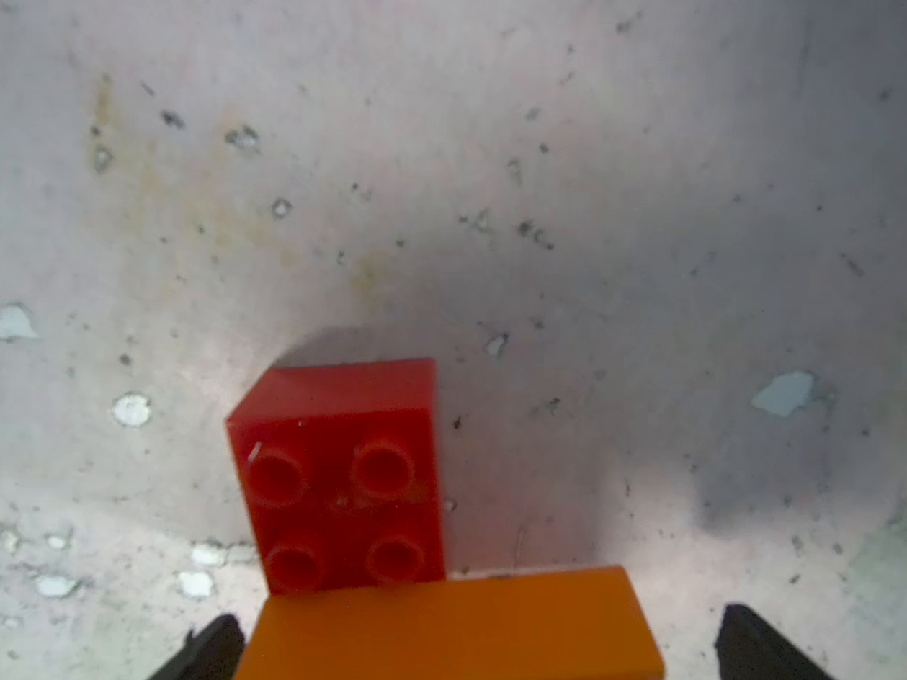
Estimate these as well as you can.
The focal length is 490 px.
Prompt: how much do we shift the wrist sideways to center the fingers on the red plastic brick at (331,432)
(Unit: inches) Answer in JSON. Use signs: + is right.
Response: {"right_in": -0.9}

